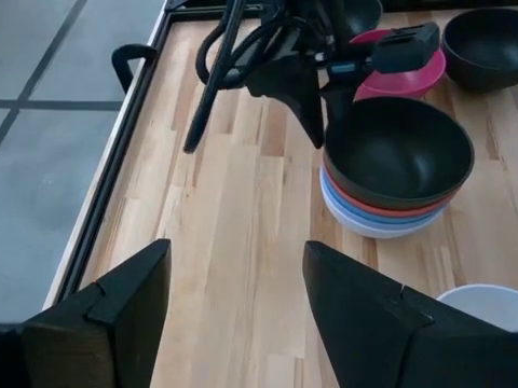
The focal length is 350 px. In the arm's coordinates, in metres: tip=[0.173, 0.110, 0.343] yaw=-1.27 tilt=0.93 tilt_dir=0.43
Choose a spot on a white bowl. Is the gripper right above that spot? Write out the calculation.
White bowl: pixel (495, 303)
Where the gripper would land: (274, 376)
Error right in the image ≈ 0.234 m
Error up in the image ≈ 0.056 m
Image right, in the arm's axes = (cos(yaw), sin(yaw)) = (cos(-1.27), sin(-1.27)) = (0.296, -0.955)
Image up, in the arm's axes = (-sin(yaw), cos(yaw)) = (0.955, 0.296)
Move = error right × image right + error up × image up = 0.234 × (0.296, -0.955) + 0.056 × (0.955, 0.296) = (0.123, -0.207) m
Goal = tip + move = (0.173, 0.110) + (0.123, -0.207) = (0.296, -0.097) m
Length of the move = √(0.123² + (-0.207)²) = 0.241 m
Lined up (within 0.02 m)? 0.241 ≥ 0.02, so no
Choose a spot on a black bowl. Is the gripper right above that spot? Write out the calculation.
Black bowl: pixel (397, 147)
Where the gripper would land: (274, 376)
Error right in the image ≈ 0.185 m
Error up in the image ≈ 0.252 m
Image right, in the arm's axes = (cos(yaw), sin(yaw)) = (cos(-1.27), sin(-1.27)) = (0.296, -0.955)
Image up, in the arm's axes = (-sin(yaw), cos(yaw)) = (0.955, 0.296)
Move = error right × image right + error up × image up = 0.185 × (0.296, -0.955) + 0.252 × (0.955, 0.296) = (0.295, -0.102) m
Goal = tip + move = (0.173, 0.110) + (0.295, -0.102) = (0.468, 0.008) m
Length of the move = √(0.295² + (-0.102)²) = 0.312 m
Lined up (within 0.02 m)? 0.312 ≥ 0.02, so no
